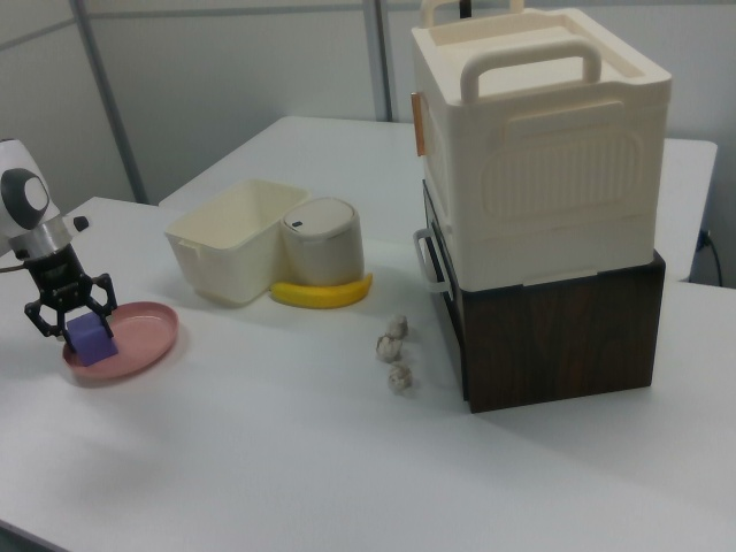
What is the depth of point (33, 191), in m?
1.01
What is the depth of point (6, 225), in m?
0.97
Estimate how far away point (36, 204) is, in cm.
100.3
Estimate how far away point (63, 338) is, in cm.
116.4
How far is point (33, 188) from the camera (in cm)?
101.0
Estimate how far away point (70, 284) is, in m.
1.14
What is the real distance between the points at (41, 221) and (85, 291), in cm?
14.0
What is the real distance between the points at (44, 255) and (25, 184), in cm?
14.7
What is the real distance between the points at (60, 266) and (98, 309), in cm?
10.3
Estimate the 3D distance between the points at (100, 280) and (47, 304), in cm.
8.9
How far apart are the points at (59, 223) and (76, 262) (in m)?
0.07
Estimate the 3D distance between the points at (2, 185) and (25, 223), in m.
0.06
